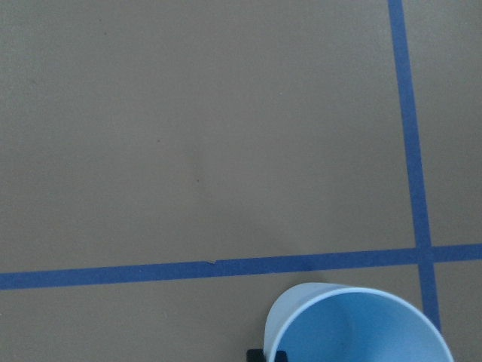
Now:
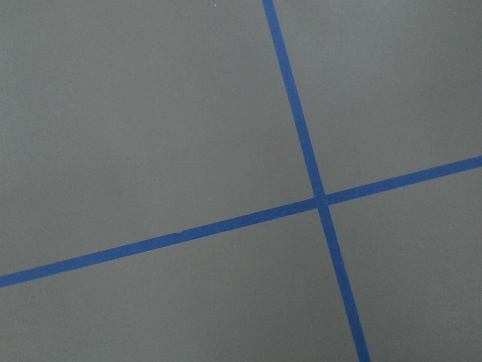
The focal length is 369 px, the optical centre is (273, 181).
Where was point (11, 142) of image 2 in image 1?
[0, 87]
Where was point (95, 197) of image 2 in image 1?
[101, 186]
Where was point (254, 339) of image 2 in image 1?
out of view
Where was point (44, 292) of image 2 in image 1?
[0, 312]
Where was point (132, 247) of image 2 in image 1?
[140, 270]
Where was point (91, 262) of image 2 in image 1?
[77, 280]
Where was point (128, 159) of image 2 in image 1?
[159, 142]
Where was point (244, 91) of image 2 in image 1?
[339, 78]
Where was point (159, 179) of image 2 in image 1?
[197, 179]
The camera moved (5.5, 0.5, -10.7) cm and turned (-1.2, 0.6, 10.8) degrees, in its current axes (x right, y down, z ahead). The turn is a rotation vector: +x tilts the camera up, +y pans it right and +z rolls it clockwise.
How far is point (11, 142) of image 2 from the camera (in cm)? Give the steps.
Match in image 1: (0, 87)
Lens distortion: small
Without the rotation = (0, 87) rotated by (1.2, -0.6, -10.8) degrees = (-21, 132)
Disparity in x = -21 - 11 = -32 px
Pixels from centre = -21 - 273 = -294 px
Depth = (focal length × move right - pixels from centre × move ahead) / disparity = (369 × 5.5 - (-294) × (-10.7)) / (-32) = (2029.5 - 3145.8) / (-32) = -1116.3 / (-32) = 34.9 cm
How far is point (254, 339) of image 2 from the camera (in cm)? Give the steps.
Match in image 1: out of view, so can't triangulate
Depth ≈ 32.4 cm
